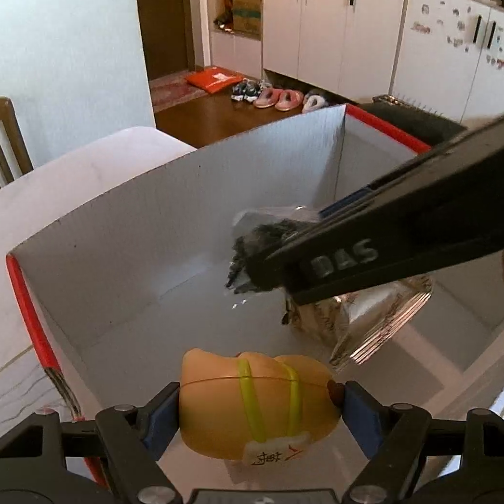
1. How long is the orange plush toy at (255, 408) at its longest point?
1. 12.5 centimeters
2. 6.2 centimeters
2.
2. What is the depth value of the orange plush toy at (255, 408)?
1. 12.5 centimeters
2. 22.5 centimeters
1.
